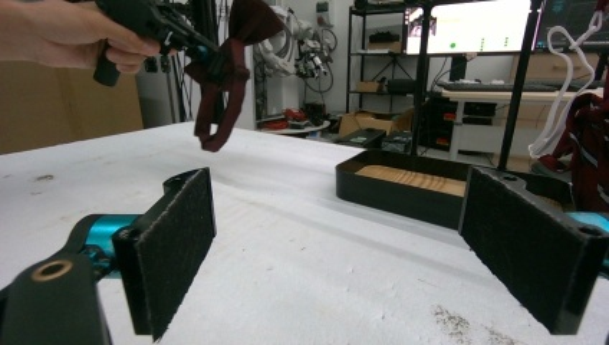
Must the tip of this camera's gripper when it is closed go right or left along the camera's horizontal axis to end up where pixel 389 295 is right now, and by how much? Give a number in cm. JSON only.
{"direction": "right", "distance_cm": 4.3}

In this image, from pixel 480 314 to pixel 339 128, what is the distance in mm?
2784

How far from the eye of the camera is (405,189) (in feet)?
0.902

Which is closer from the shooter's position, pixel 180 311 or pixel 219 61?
pixel 180 311

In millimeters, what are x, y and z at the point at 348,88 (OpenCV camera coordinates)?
(437, -833, 3117)

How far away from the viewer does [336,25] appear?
10.503ft

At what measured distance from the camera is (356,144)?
5.447ft

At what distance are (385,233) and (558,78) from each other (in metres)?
2.384

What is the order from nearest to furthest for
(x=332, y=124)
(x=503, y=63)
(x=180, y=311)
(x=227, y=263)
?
(x=180, y=311) < (x=227, y=263) < (x=503, y=63) < (x=332, y=124)

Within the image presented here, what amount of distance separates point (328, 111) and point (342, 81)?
366 millimetres

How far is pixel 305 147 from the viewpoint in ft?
1.671

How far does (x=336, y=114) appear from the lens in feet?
11.221

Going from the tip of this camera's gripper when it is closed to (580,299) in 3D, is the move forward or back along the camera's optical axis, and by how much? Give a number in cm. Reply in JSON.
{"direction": "back", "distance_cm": 5.1}

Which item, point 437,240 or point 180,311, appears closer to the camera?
point 180,311

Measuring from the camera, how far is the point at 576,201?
256 millimetres

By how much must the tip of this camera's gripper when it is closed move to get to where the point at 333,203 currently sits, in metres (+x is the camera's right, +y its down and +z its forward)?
(0.020, 0.025, 0.199)

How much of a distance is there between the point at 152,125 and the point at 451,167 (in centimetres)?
227.5

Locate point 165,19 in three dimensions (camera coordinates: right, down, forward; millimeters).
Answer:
(-140, -154, 314)

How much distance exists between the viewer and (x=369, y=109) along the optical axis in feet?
11.001

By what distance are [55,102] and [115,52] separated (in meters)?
1.627

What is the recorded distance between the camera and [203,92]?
34.6cm

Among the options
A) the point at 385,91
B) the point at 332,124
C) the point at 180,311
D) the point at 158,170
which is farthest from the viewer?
the point at 332,124

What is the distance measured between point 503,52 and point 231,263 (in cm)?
174.2

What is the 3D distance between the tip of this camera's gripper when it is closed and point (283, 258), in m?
0.129

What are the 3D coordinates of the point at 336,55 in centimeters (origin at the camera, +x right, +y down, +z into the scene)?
(34.0, -122.8, 328.6)

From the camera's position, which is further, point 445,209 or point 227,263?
point 445,209

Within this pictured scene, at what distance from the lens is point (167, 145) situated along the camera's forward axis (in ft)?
1.723
